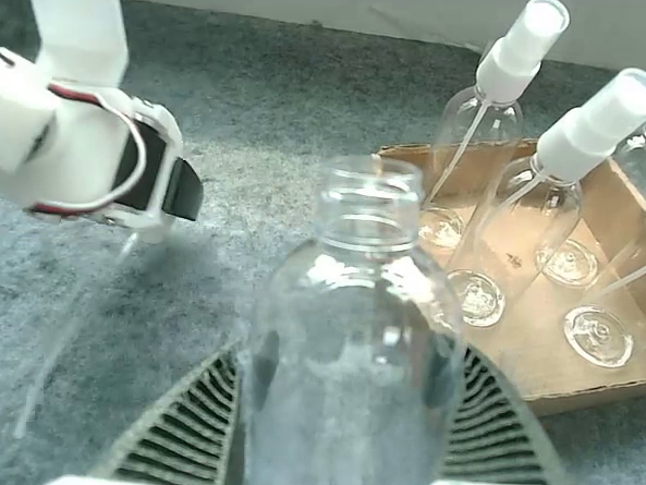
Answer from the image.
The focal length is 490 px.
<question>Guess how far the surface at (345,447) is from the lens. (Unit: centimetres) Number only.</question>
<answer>9.8</answer>
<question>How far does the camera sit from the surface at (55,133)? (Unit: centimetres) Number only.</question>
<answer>17.2</answer>
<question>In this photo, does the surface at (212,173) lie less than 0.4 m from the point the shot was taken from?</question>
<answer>Yep.</answer>
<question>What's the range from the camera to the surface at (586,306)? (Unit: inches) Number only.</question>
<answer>11.0</answer>
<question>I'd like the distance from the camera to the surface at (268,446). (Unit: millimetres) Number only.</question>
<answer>102</answer>
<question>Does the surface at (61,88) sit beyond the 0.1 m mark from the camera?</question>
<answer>Yep.</answer>
